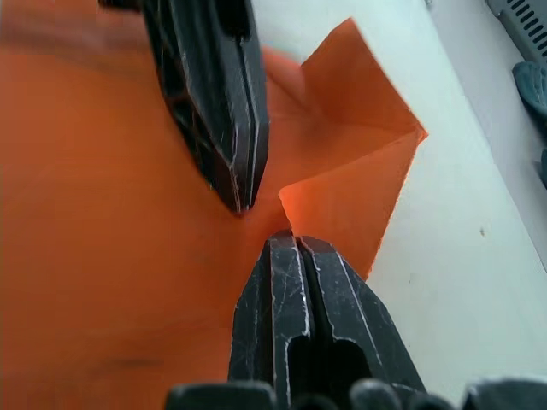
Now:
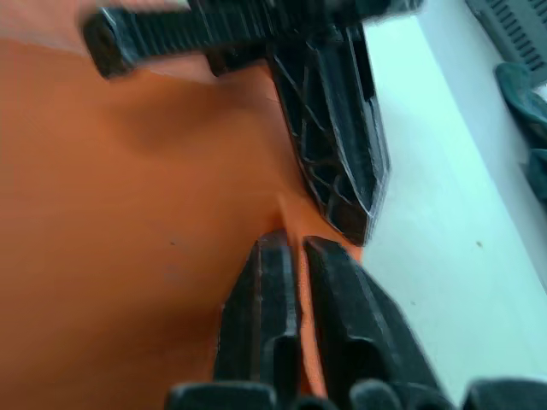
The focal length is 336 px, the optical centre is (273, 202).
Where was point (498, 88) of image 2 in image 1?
[515, 87]
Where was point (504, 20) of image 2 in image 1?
[525, 20]
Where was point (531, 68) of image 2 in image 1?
out of view
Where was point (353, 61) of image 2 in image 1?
moved
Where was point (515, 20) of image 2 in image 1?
[537, 20]
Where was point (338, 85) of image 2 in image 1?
moved
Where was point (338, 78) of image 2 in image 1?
moved
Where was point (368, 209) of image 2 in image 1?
moved
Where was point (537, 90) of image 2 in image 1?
out of view
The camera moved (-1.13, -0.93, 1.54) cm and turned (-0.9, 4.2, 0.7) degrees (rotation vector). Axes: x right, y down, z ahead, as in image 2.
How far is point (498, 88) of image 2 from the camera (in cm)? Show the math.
In image 1: (515, 87)
Lens distortion: small
With the camera's turn undone = (515, 87) rotated by (0.9, -4.2, -0.7) degrees = (479, 84)
Disparity in x = 479 − 498 = -19 px
Pixels from centre = 479 − 273 = 206 px
Depth = (focal length × move right − pixels from centre × move ahead) / disparity = (336 × (-1.13) − 206 × 1.54) / (-19) = (-379.68 − 317.24) / (-19) = -696.92 / (-19) = 36.7 cm
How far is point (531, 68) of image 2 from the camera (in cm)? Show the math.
In image 1: out of view, so can't triangulate
Estimated depth ≈ 41.9 cm
